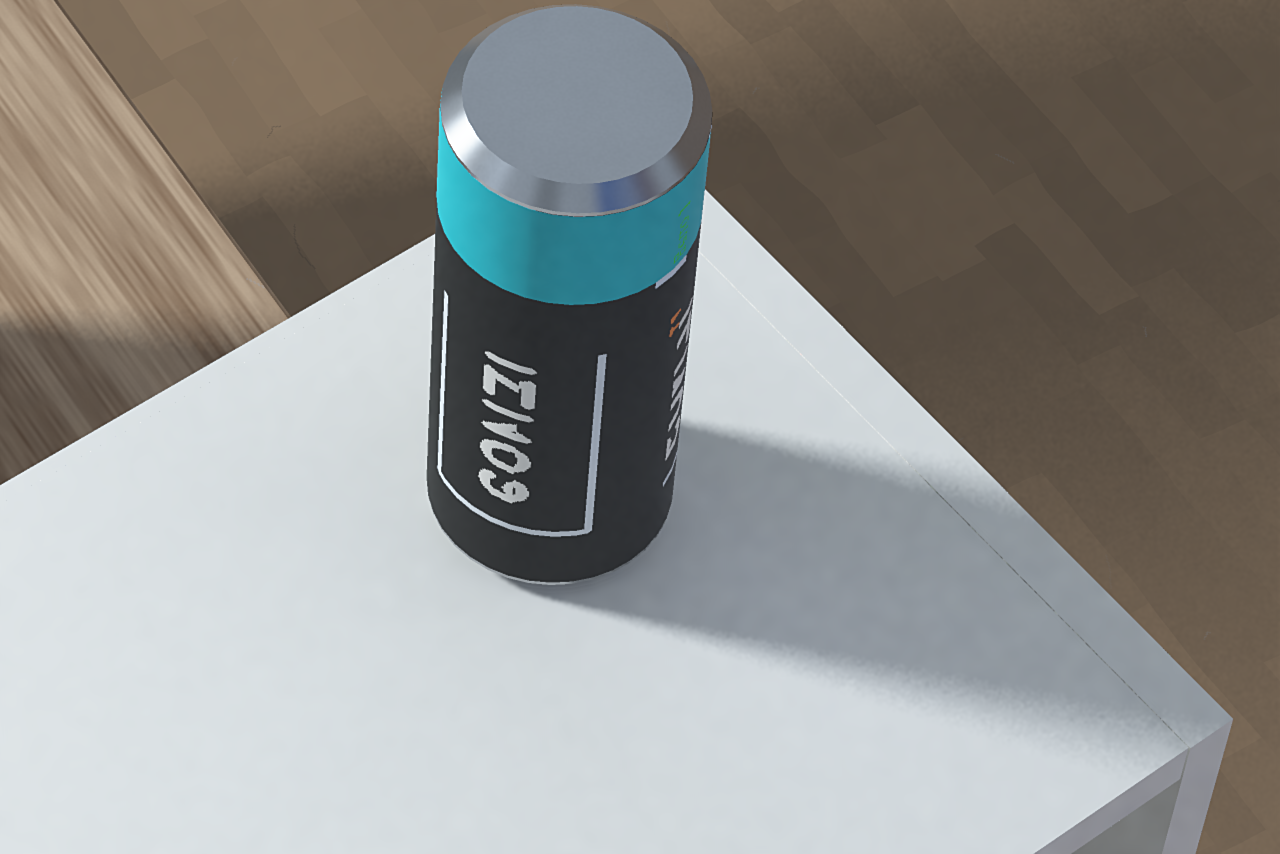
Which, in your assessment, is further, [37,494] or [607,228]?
[37,494]

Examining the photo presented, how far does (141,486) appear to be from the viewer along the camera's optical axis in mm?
1063

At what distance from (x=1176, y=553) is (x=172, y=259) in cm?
81.6

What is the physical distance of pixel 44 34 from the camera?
1640mm

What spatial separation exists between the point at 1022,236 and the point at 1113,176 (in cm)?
6.1

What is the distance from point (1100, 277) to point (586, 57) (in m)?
1.44

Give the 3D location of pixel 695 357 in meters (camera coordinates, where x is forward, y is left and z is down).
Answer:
(1.092, -0.012, -0.015)

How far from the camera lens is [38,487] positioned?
106.1cm

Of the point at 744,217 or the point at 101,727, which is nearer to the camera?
the point at 101,727

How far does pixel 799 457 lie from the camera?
107.7cm

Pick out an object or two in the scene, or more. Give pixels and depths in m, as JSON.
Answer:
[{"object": "can", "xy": [563, 289], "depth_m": 0.967}]

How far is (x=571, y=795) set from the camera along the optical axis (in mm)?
1023

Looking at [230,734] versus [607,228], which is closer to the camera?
[607,228]

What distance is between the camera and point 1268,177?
2.43 metres

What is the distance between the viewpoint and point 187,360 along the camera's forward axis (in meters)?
1.56

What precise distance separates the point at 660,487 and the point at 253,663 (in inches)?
3.67

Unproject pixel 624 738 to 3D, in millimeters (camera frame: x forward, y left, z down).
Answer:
(1032, 3, 65)

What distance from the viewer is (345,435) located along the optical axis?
1.07m
